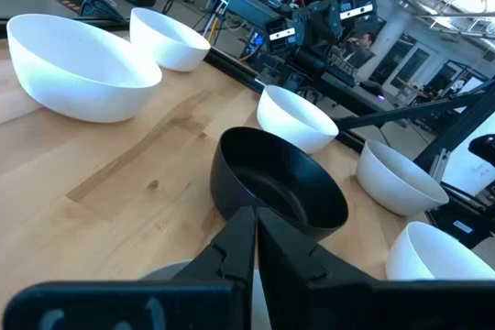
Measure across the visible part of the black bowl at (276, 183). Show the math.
Actual span ≈ 15.8 cm
Edges: (211, 167), (344, 197)
Apparent span = √((344 - 211)² + (197 - 167)²) = 136 px
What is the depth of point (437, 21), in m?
3.486
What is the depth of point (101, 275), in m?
0.218
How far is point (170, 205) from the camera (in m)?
0.300
